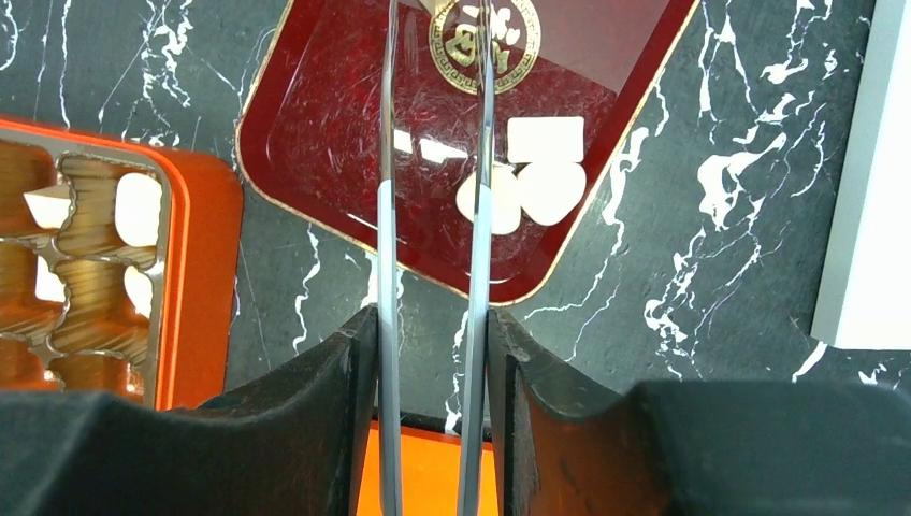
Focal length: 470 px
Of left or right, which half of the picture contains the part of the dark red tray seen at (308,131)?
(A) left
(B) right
(A) left

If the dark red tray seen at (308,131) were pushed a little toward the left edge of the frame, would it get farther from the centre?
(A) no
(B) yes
(B) yes

